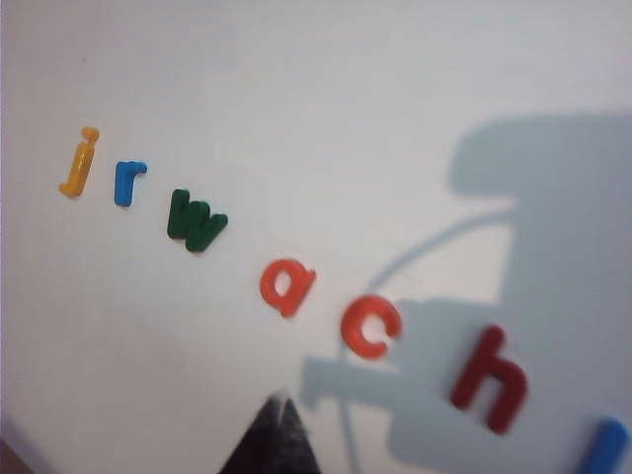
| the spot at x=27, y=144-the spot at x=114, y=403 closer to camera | the spot at x=114, y=403 |
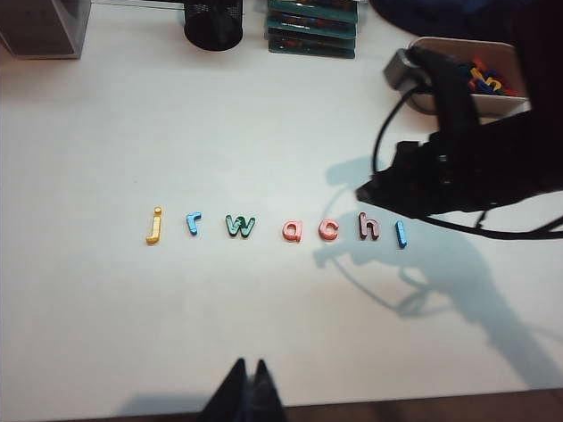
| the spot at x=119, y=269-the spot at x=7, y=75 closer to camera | the spot at x=119, y=269 |
